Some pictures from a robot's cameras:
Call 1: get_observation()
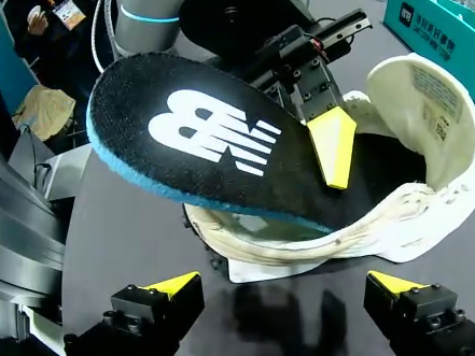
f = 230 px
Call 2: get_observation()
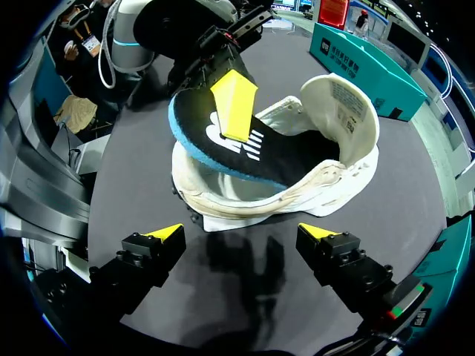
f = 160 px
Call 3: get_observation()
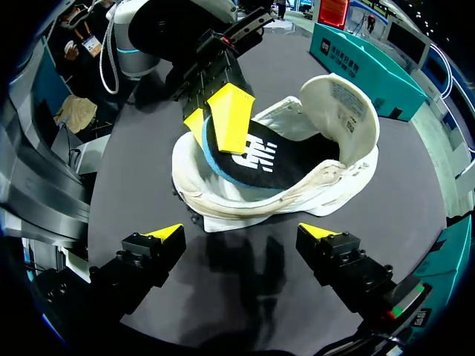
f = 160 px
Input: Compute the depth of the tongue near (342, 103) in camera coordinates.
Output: It's about 95 mm away.
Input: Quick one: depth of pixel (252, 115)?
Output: 277 mm.
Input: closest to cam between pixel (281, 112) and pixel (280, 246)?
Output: Pixel (281, 112) is in front.
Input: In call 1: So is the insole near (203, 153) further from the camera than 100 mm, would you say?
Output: no
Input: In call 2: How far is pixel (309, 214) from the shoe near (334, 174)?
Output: Approximately 104 mm.
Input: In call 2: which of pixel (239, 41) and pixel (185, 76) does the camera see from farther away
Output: pixel (185, 76)
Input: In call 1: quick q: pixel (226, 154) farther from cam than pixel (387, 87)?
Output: no
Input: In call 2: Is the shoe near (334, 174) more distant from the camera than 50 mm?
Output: yes
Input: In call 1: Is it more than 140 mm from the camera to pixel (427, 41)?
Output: yes
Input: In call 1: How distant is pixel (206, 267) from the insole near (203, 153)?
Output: Around 163 mm, point to point.
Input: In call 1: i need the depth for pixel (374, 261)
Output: 168 mm or so.
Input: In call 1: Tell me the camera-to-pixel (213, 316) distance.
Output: It's roughly 177 mm from the lens.
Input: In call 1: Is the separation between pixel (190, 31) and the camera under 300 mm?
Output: yes
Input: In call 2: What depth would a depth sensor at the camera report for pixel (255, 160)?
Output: 99 mm.
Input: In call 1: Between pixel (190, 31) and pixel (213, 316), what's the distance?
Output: My estimate is 225 mm.
